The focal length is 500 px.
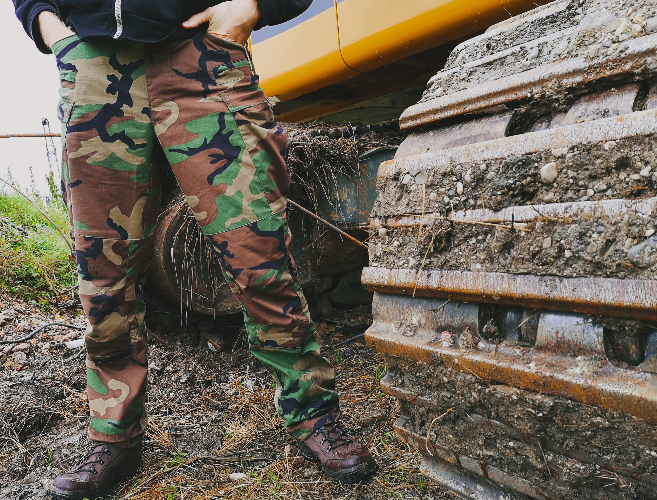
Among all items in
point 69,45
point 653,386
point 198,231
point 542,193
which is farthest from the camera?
point 198,231

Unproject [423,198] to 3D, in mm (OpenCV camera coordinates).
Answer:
(195, -106, 1028)

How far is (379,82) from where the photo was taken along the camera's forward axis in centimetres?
242

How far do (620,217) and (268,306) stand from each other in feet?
3.53

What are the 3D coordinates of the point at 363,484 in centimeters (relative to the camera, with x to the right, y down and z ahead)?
(11, 73, 155)

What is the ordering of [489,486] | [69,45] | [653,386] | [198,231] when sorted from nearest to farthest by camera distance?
[653,386], [489,486], [69,45], [198,231]

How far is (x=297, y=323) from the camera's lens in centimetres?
165

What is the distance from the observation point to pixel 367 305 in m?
3.22

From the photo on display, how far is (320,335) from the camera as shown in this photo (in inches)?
112

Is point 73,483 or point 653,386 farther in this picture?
point 73,483

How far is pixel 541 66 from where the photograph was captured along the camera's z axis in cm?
97

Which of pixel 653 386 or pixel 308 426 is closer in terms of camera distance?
pixel 653 386

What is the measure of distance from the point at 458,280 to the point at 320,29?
1.54 meters

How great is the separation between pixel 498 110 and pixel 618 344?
498 millimetres

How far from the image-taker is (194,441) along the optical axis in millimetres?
1950

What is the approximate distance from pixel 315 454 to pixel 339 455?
5.4 inches

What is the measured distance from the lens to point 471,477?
1.07m

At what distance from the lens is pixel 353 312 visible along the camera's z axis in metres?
3.13

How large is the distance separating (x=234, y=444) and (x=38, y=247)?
11.1 feet

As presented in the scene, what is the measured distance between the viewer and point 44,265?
3.89 meters

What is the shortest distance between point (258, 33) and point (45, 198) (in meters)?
4.74

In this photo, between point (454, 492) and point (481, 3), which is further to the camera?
point (481, 3)

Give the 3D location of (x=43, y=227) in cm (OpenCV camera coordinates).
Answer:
(-276, -21, 482)
